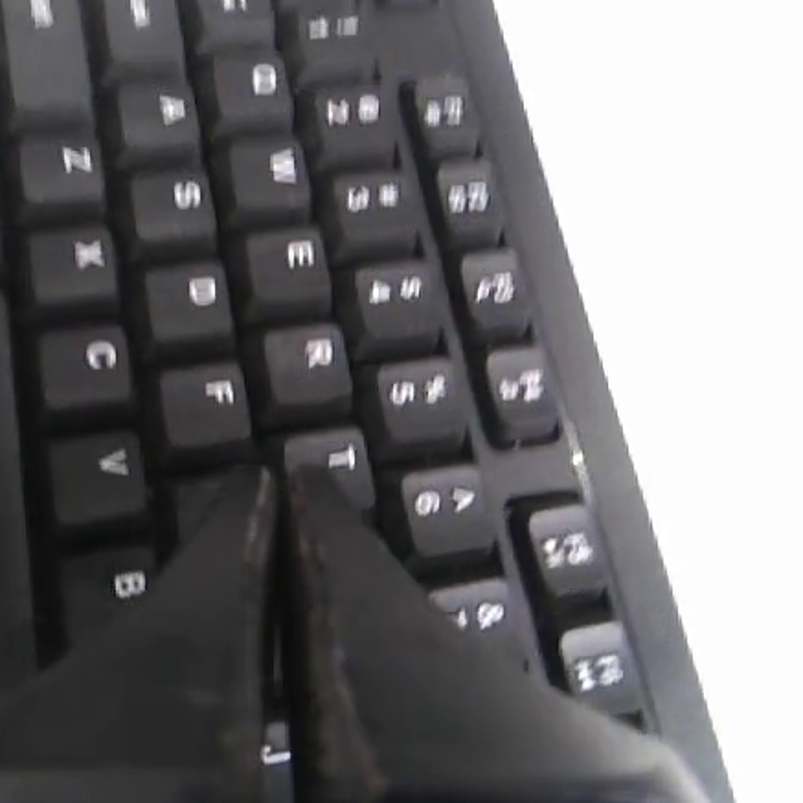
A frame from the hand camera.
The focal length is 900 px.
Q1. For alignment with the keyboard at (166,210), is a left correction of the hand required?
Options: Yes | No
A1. Yes

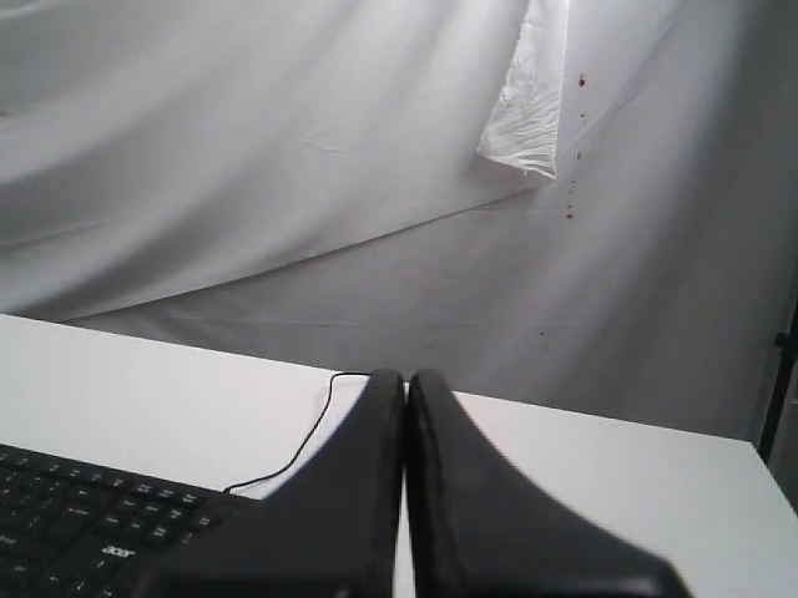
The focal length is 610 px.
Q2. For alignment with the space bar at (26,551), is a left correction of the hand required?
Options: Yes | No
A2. Yes

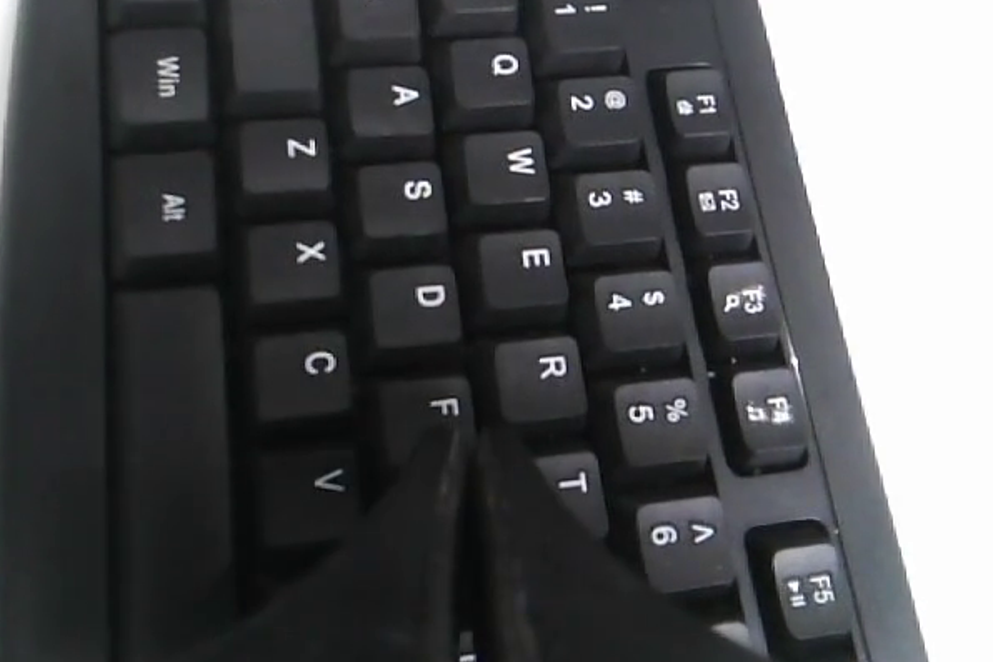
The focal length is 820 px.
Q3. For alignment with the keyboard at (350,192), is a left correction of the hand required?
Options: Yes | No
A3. Yes

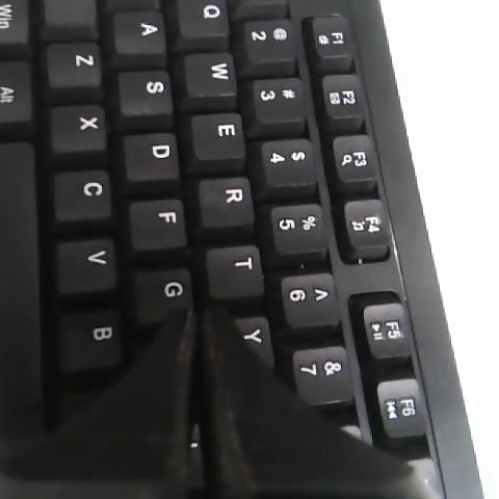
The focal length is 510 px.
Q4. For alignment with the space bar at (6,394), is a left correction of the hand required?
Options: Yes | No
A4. Yes

